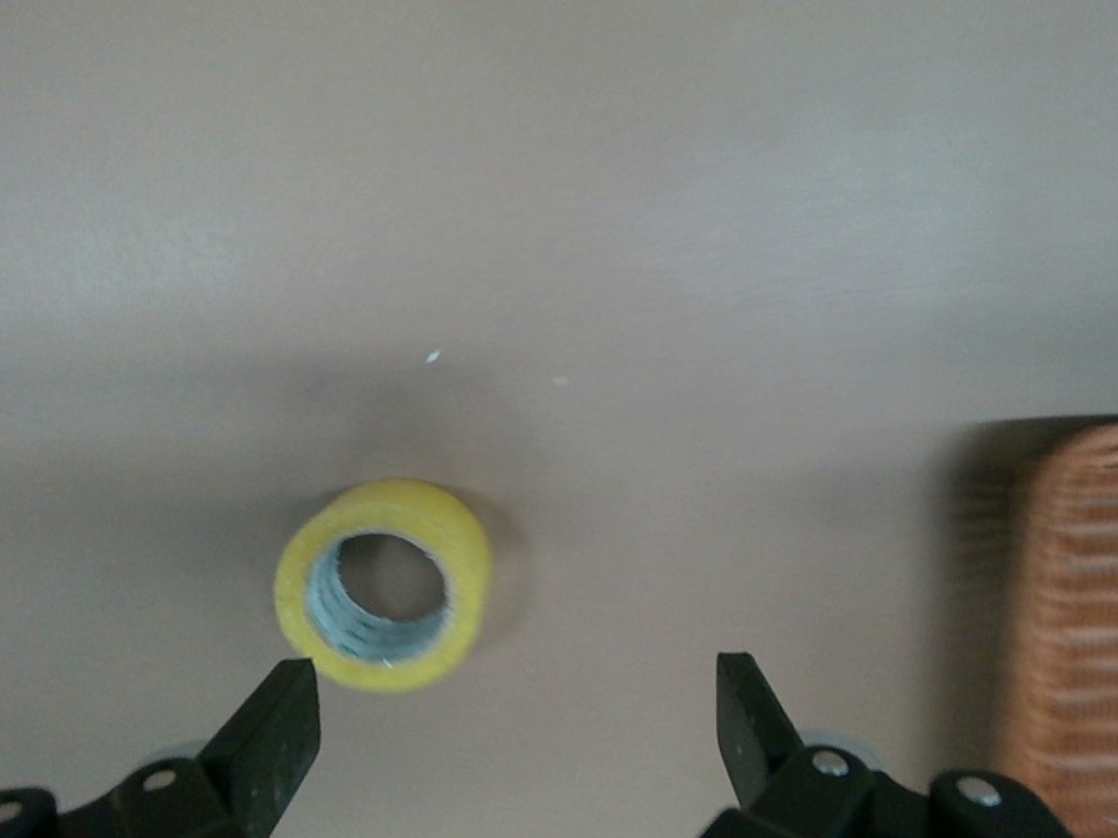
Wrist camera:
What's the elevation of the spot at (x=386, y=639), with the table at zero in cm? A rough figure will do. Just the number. 2
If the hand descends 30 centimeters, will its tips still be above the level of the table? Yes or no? no
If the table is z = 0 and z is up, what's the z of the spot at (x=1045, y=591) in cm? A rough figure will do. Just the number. 5
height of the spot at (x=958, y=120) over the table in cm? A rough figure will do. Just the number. 0
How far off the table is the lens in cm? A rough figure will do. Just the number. 37
